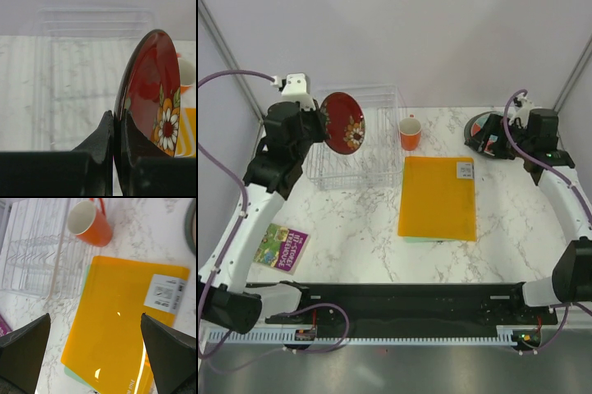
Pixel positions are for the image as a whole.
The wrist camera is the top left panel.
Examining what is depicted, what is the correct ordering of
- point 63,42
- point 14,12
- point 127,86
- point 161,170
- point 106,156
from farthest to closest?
point 63,42, point 14,12, point 127,86, point 106,156, point 161,170

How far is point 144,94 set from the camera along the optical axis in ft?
0.60

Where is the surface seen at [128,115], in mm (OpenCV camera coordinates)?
(19, 11, 129)

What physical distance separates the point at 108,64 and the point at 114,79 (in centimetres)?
5.1

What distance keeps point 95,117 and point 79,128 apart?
0.155 feet

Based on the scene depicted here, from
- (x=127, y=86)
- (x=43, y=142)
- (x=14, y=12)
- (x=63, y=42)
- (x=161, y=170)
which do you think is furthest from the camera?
(x=63, y=42)

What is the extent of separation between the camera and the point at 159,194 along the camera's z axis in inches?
1.19

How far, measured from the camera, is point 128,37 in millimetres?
627

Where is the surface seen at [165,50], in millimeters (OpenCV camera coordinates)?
(65, -46, 190)

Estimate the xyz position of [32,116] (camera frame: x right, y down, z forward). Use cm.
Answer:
(-15.9, 4.5, 52.2)

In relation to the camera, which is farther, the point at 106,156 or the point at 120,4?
the point at 120,4

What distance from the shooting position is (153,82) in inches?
7.53

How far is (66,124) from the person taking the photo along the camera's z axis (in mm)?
514

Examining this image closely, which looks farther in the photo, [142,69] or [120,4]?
[120,4]

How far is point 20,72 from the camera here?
572mm

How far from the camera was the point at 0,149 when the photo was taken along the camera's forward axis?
488mm

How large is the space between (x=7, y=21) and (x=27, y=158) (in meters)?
0.63

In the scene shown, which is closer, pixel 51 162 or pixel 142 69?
pixel 51 162

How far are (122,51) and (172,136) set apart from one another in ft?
1.39

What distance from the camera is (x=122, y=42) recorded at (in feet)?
2.06

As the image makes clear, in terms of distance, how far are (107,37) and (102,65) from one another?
0.341 ft

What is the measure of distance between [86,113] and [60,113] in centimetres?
6.3

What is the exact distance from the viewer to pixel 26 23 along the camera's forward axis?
58.3 cm
